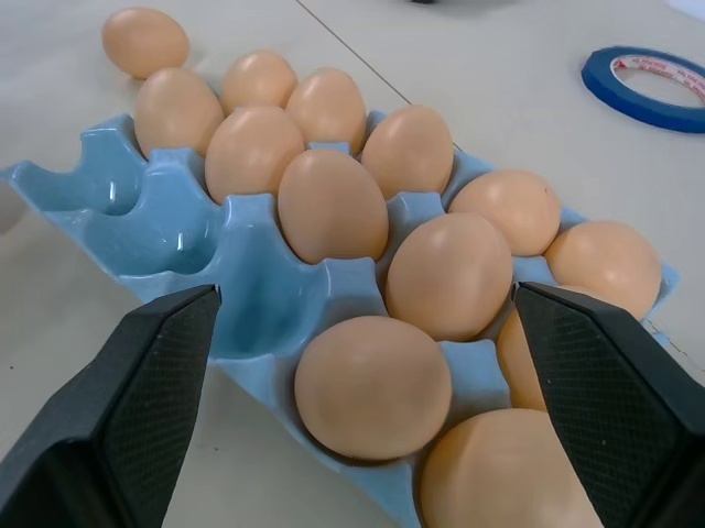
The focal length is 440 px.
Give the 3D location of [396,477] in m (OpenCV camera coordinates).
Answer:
(0.012, 0.054, 0.109)

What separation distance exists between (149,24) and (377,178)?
0.179 metres

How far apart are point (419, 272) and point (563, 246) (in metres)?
0.062

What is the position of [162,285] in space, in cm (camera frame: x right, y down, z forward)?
(-6.1, 0.7, 14.4)

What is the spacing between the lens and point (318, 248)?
0.154 metres

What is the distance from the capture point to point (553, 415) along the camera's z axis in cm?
8.6

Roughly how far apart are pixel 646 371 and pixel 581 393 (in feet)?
0.050

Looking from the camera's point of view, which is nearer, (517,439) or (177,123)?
(517,439)

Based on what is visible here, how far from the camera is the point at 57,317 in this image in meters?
0.169

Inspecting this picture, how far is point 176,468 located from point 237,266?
9.0 cm

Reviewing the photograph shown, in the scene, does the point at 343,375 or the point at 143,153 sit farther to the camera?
the point at 143,153

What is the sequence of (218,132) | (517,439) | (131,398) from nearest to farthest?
(131,398) < (517,439) < (218,132)

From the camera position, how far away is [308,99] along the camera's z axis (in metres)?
0.201

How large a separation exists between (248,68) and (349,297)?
14.8cm

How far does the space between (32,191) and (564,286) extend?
202 millimetres

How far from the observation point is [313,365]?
0.405 feet

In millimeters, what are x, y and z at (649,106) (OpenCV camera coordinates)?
(220, -114, 312)

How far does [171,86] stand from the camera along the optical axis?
0.197 m

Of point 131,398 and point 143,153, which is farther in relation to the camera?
point 143,153

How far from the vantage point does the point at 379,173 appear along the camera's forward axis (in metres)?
0.186

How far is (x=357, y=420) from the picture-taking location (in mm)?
115

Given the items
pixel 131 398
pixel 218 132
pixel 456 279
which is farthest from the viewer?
pixel 218 132

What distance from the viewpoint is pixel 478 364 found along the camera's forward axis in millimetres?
129
